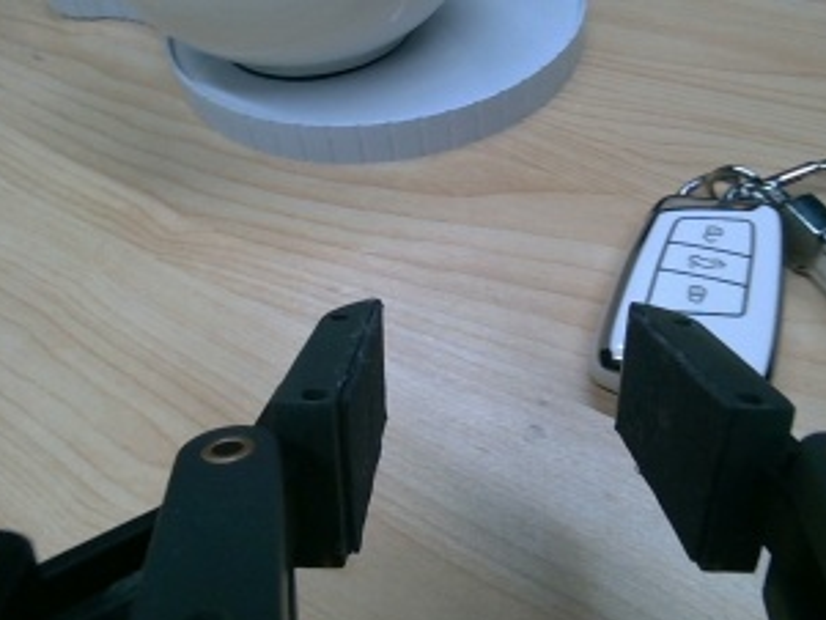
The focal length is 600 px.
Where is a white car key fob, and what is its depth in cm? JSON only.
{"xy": [703, 267], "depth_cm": 15.0}
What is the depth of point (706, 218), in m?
0.161
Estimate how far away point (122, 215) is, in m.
0.195
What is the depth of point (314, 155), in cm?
20.3
